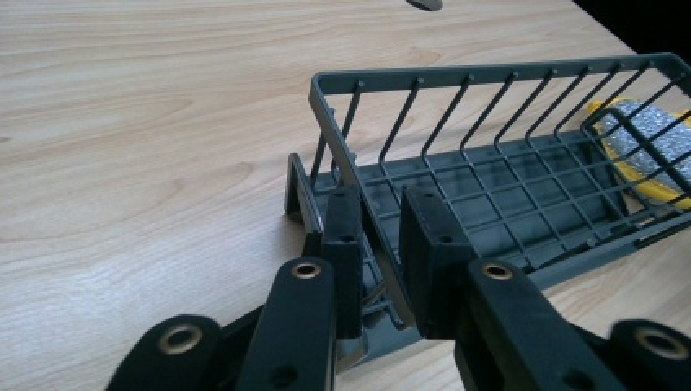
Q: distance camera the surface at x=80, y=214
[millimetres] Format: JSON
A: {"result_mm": 181}
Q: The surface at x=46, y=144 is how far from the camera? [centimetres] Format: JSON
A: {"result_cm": 19.8}
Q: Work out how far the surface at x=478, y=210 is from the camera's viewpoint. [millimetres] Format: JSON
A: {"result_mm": 222}
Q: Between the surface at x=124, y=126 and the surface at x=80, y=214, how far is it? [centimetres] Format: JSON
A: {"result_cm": 6.3}
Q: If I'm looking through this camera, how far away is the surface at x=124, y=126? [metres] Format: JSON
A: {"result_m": 0.216}
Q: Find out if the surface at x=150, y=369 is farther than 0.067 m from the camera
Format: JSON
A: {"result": false}
